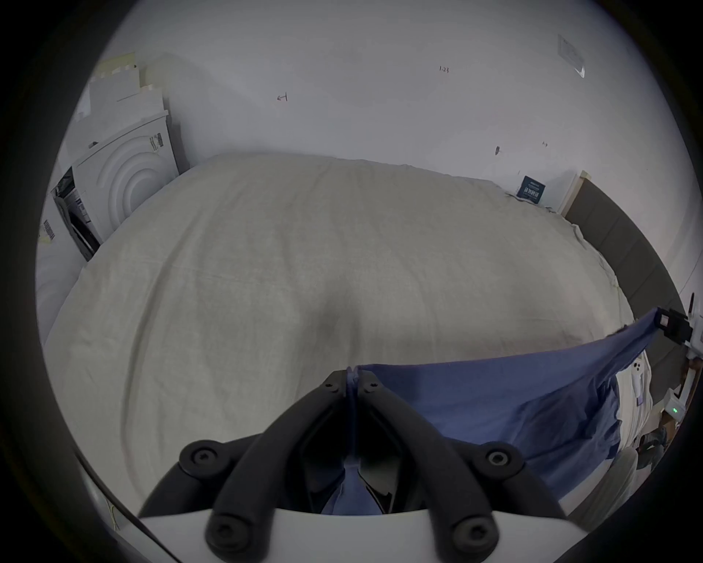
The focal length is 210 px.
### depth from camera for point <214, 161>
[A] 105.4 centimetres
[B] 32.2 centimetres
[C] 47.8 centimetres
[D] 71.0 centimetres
D

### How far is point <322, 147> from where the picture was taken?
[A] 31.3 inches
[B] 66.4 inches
A

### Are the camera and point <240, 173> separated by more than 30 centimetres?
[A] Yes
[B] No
A

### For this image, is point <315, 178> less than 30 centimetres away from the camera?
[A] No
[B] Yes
A

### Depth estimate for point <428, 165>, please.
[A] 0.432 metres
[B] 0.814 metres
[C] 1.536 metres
B

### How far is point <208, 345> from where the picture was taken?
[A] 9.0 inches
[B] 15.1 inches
A

